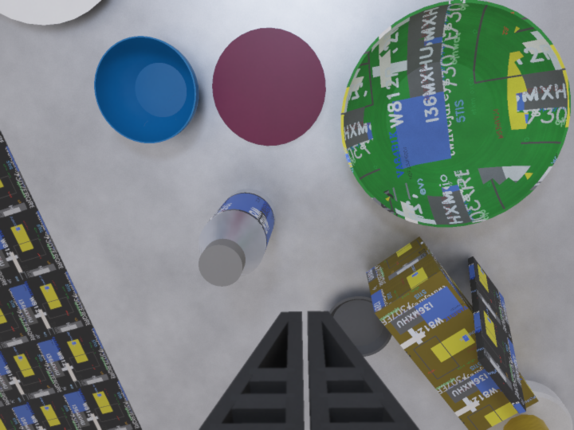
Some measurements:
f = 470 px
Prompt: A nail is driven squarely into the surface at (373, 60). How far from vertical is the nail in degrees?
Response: 55°

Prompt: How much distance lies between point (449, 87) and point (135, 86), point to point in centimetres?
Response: 26.7 centimetres

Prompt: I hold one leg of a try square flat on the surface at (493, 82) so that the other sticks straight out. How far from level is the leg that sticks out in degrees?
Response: 49°

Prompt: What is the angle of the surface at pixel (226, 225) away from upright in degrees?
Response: 26°

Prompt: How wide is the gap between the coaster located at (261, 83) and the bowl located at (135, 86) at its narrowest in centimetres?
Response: 1.5 centimetres

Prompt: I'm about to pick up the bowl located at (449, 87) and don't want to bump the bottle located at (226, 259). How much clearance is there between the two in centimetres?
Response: 7.8 centimetres

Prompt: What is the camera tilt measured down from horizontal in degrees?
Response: 73°

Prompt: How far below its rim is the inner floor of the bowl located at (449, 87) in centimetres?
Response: 4.5 centimetres

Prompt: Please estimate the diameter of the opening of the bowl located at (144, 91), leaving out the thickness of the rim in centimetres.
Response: 8.0 centimetres

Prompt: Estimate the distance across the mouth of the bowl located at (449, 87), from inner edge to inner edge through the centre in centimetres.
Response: 16.3 centimetres

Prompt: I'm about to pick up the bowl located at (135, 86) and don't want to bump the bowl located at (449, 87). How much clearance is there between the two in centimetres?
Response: 11.4 centimetres

